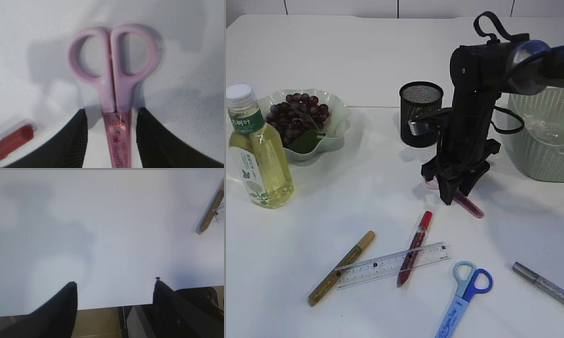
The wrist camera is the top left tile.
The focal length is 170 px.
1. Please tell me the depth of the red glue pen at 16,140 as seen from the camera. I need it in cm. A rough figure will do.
About 12 centimetres.
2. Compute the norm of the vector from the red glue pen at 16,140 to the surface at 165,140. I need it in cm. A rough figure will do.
Around 10 centimetres.
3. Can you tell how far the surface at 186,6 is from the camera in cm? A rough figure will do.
Its depth is about 9 centimetres.
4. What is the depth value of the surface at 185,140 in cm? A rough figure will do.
Somewhere near 12 centimetres.
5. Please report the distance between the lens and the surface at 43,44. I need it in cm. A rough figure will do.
Close to 10 centimetres.
